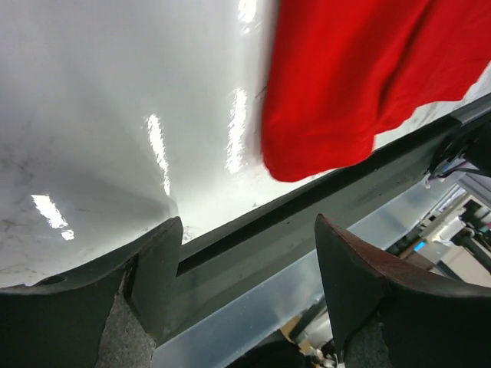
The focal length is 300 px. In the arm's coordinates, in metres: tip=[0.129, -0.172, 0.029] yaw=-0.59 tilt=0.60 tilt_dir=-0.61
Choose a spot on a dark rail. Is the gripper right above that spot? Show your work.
Dark rail: at (368, 175)
Going straight down, the gripper lands at: (218, 186)
Gap right in the picture ~ 0.165 m
Gap up in the picture ~ -0.100 m, after correcting for the viewing angle (in raw pixels, the point is above the landing spot)
Picture right, in the arm's axes = (cos(yaw), sin(yaw)) = (cos(-0.59), sin(-0.59)) = (0.831, -0.556)
Picture up, in the arm's axes = (-sin(yaw), cos(yaw)) = (0.556, 0.831)
Move = gap right * picture right + gap up * picture up = 0.165 * (0.831, -0.556) + (-0.100) * (0.556, 0.831) = (0.082, -0.175) m
New position = tip + move = (0.129, -0.172) + (0.082, -0.175) = (0.211, -0.347) m
Distance to move = sqrt(0.082**2 + (-0.175)**2) = 0.193 m
Lined up (within 0.02 m)? 0.193 >= 0.02, so no
